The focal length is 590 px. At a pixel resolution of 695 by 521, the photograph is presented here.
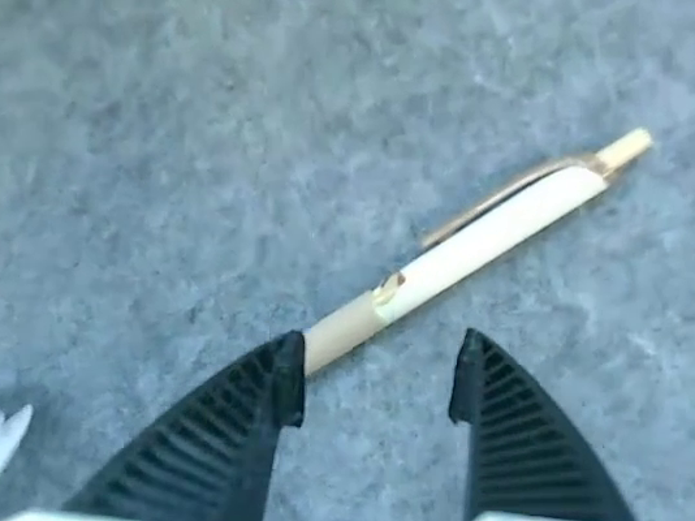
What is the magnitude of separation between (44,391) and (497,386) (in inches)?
6.46

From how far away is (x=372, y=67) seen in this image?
0.522ft

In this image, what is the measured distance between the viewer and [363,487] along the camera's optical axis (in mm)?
174

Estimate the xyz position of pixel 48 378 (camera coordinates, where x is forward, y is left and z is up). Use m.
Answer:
(0.204, 0.103, -0.040)

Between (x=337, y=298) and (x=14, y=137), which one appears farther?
(x=14, y=137)

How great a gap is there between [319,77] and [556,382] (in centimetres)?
10.5

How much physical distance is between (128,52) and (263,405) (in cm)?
12.9

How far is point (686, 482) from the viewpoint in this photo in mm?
149

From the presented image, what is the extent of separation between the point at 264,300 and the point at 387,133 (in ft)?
0.201

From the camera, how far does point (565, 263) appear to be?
15.1 cm

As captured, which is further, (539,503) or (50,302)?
(50,302)

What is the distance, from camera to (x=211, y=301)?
182 mm

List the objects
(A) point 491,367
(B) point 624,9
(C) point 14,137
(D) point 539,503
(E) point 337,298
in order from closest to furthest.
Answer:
(D) point 539,503, (A) point 491,367, (B) point 624,9, (E) point 337,298, (C) point 14,137

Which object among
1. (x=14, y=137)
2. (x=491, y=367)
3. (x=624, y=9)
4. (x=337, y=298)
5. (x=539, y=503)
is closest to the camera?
(x=539, y=503)

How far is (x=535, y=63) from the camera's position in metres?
0.147

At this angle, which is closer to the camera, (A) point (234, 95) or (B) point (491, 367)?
(B) point (491, 367)

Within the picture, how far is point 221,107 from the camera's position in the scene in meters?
0.174

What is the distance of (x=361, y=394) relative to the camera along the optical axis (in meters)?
0.171

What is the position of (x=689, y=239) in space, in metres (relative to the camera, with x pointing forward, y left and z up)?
(0.142, -0.083, 0.005)

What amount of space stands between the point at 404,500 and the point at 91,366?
110mm

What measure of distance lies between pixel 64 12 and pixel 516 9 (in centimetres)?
14.0

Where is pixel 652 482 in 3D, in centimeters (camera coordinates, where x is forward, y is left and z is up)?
(15.1, -7.7, -5.6)

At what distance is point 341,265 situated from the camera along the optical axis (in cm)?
16.8
